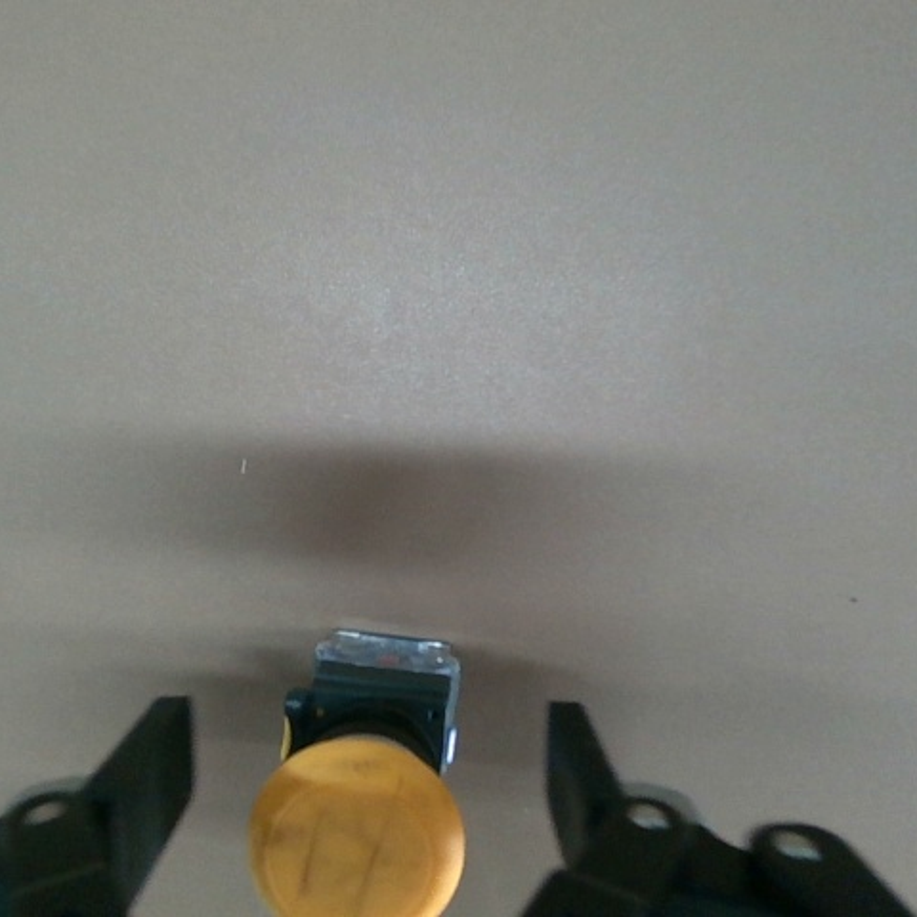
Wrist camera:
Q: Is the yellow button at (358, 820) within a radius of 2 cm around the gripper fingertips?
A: no
